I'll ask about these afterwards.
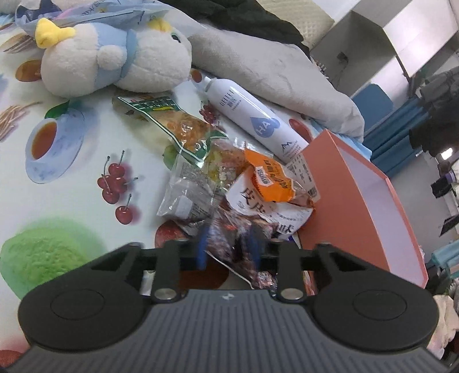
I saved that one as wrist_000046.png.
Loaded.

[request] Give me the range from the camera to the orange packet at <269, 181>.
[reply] 0.265 m.
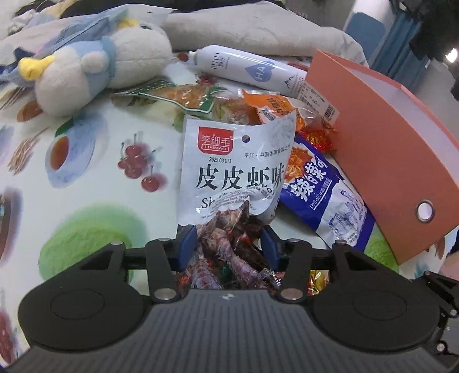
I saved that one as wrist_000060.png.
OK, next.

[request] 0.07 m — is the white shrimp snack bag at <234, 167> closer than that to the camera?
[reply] No.
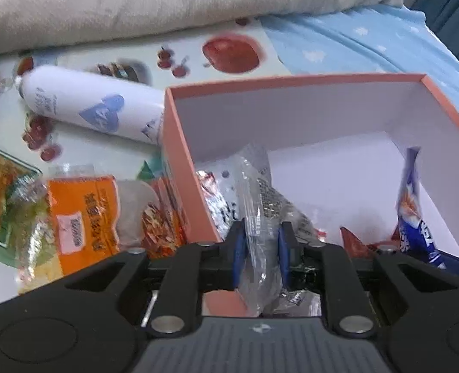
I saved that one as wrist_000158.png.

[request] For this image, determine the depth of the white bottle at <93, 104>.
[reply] 0.292 m.
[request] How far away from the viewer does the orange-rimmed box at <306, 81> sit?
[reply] 0.282 m.
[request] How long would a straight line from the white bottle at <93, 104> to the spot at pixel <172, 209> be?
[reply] 0.132 m.
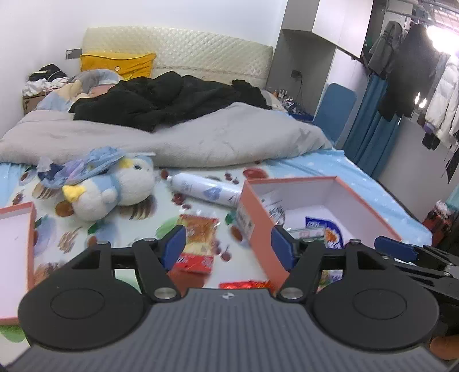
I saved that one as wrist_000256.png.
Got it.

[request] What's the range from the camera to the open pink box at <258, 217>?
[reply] 0.446 m.
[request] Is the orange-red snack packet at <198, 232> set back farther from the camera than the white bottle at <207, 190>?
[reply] No.
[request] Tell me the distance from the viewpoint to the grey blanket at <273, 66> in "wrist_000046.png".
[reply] 0.504 m.
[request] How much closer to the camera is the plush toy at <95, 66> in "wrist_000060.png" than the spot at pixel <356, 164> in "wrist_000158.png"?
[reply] 0.194 m.
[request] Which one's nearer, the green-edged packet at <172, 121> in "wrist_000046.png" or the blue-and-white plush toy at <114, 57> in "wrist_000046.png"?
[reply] The blue-and-white plush toy.
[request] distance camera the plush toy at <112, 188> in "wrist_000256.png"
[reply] 0.427 m.
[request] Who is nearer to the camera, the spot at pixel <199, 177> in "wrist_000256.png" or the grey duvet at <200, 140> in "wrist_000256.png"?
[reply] The spot at pixel <199, 177> in "wrist_000256.png".
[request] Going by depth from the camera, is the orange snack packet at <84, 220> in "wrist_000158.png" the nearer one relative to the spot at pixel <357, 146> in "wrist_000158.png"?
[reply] Yes.
